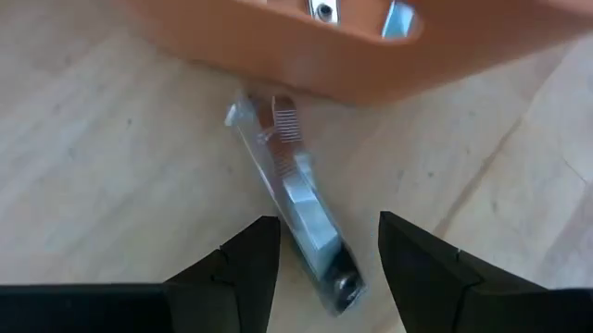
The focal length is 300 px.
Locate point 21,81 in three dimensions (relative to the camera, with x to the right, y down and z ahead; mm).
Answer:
(-89, -28, 96)

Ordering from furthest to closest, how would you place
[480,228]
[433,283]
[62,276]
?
[480,228] → [62,276] → [433,283]

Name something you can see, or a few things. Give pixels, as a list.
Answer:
- clear-wrapped silver clipper (296, 217)

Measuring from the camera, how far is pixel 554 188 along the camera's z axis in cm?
12.8

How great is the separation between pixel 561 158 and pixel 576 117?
22mm

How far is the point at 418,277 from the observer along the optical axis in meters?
0.076

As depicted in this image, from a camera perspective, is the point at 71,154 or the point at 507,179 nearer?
the point at 71,154

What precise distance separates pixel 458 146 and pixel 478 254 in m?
0.044

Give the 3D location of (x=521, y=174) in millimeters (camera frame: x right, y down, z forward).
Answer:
(94, 2, 126)

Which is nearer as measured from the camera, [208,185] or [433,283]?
[433,283]

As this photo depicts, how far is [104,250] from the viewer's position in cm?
9.5

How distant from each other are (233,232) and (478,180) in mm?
100

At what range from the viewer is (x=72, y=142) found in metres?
0.097

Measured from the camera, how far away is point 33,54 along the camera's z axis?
3.83 inches

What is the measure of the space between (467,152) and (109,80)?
0.451 ft

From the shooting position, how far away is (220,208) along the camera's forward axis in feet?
0.338

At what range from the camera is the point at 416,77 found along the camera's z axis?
7.7 centimetres

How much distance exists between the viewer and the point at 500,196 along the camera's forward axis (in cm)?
12.3
